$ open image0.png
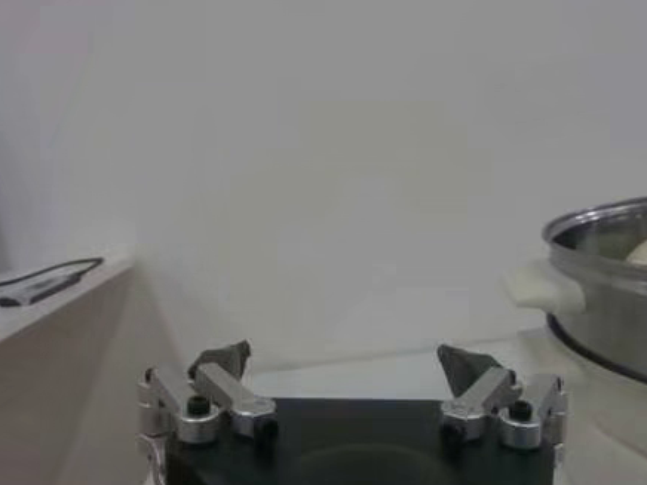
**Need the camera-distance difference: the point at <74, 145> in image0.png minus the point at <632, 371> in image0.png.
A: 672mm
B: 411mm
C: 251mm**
B: 411mm

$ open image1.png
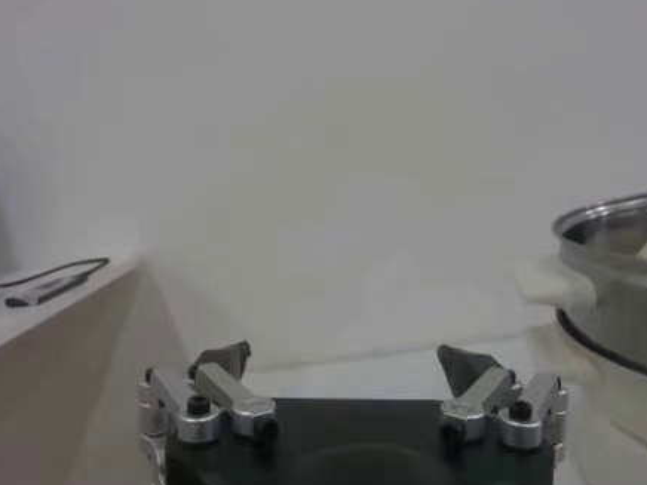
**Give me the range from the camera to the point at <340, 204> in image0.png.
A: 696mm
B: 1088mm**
A: 696mm

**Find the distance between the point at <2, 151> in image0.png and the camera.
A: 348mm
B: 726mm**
B: 726mm

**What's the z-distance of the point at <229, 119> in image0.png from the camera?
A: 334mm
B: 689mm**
B: 689mm

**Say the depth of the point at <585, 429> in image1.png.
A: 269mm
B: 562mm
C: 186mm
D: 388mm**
D: 388mm

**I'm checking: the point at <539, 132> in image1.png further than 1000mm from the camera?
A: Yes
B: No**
B: No

